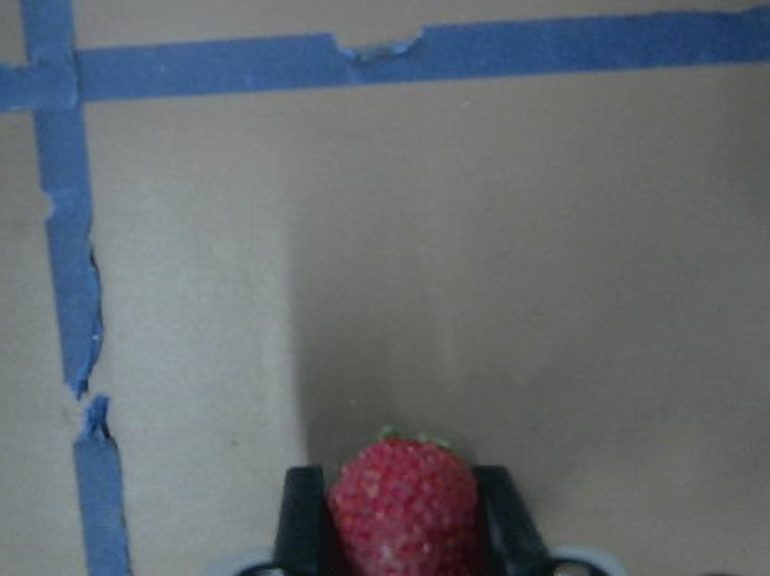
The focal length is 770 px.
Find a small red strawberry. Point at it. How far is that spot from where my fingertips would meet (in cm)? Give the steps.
Where the fingertips would meet: pixel (396, 516), depth ≈ 16.0 cm
Small red strawberry: pixel (408, 560), depth ≈ 12.8 cm
Forward = object depth − fingertip depth = 12.8 − 16.0 = -3.2 cm
Right of the fingertips ≈ -0.1 cm
Down from the fingertips ≈ -0.4 cm
Straight-line distance = √(forward² + right² + down²) = √((-3.2)² + (-0.1)² + (-0.4)²) = 3.2 cm
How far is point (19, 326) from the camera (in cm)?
15.7
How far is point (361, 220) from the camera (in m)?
0.149
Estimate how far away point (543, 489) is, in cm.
15.5
